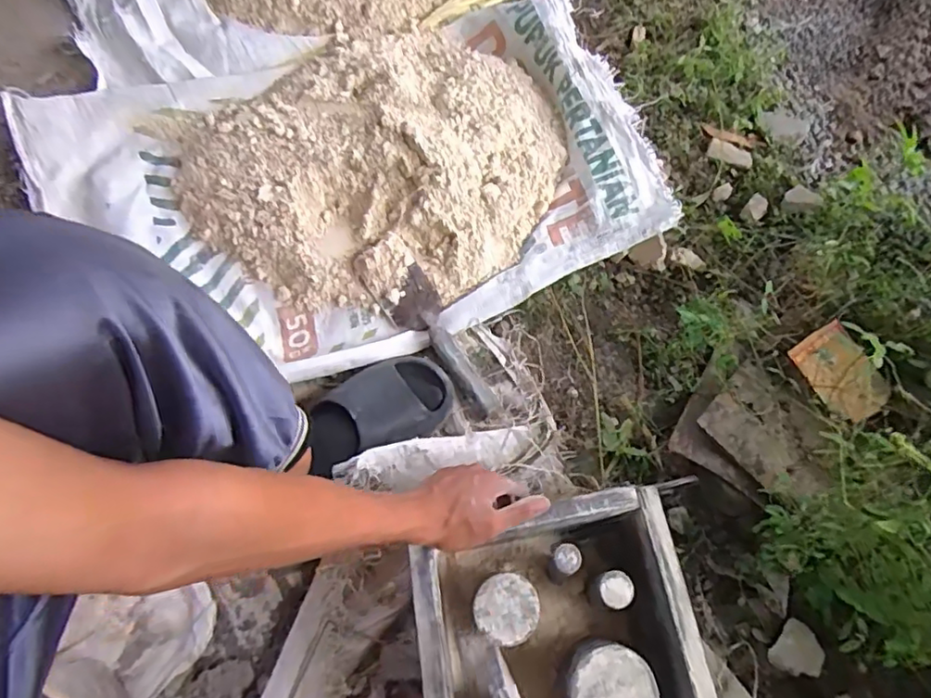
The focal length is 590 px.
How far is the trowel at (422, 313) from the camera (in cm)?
75.3
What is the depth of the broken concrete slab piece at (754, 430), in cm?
70.0
